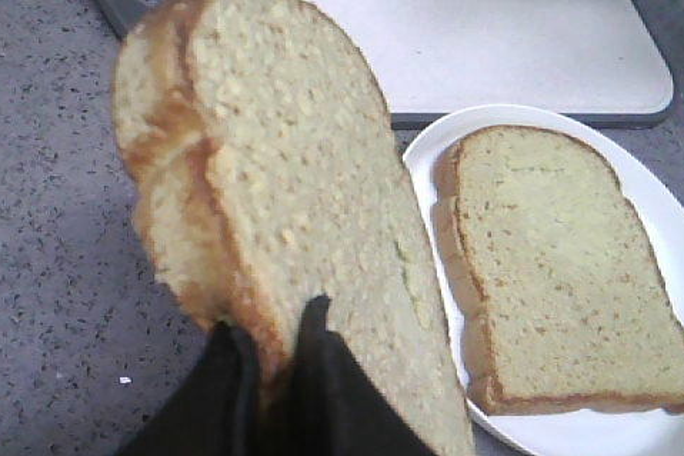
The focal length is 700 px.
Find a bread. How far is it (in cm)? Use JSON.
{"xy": [573, 326], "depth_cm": 30.8}
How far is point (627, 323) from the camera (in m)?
0.319
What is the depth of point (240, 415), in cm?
9.0
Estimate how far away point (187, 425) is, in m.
0.084
